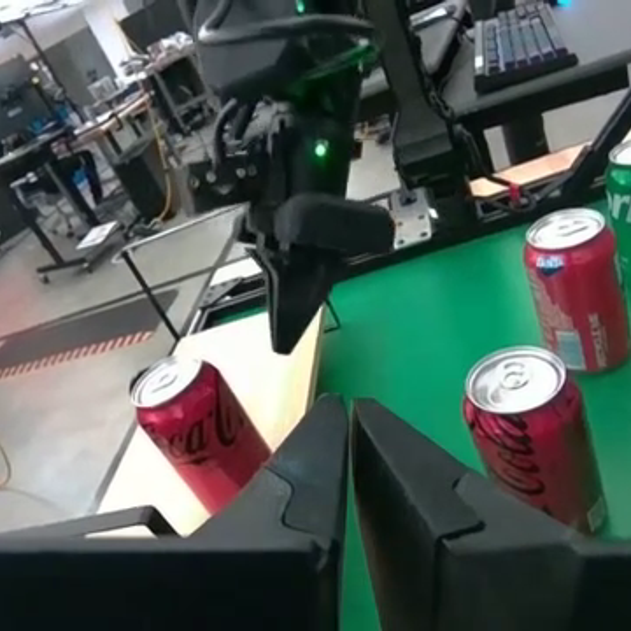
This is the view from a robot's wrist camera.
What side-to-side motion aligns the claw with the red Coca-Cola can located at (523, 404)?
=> Probably 11.0 cm right.
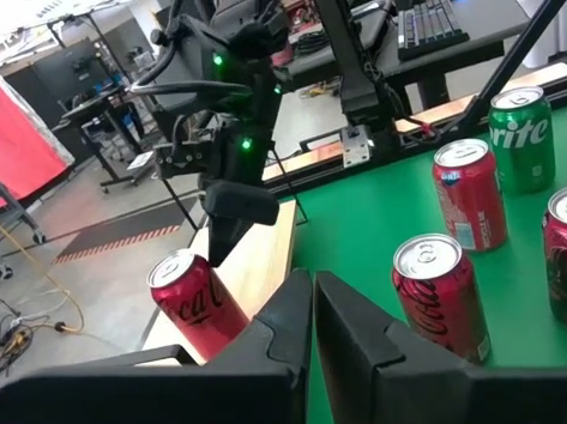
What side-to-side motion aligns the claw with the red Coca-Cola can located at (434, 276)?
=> Probably 11.0 cm right.
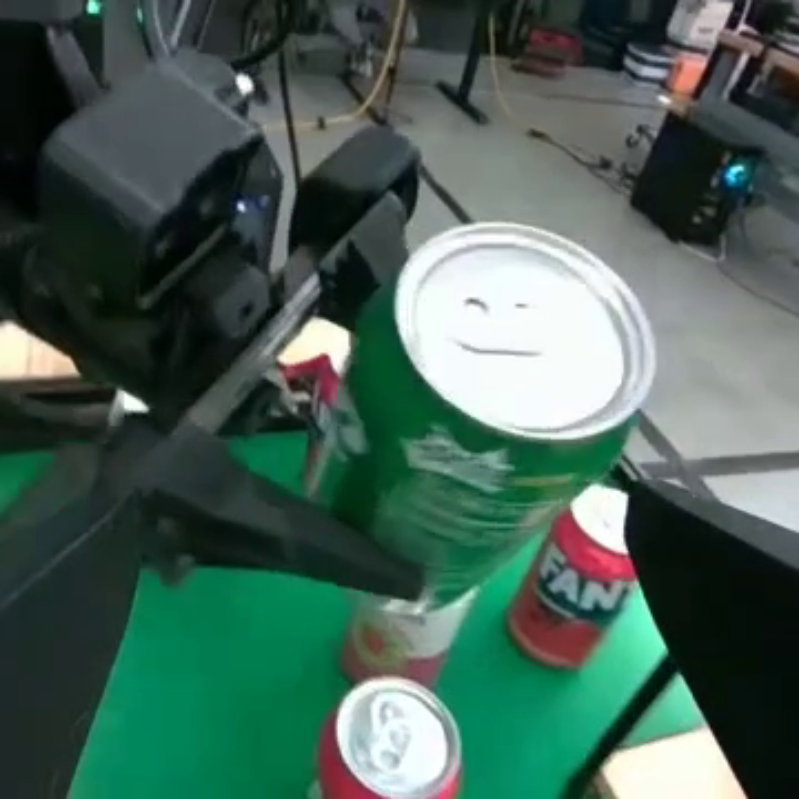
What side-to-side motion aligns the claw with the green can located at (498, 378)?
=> Probably 2.2 cm right.
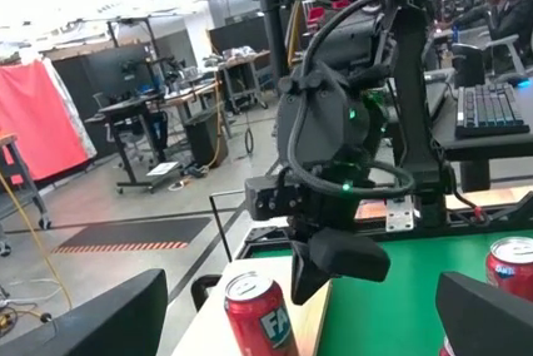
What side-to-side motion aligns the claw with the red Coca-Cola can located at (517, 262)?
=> Probably 26.1 cm right.
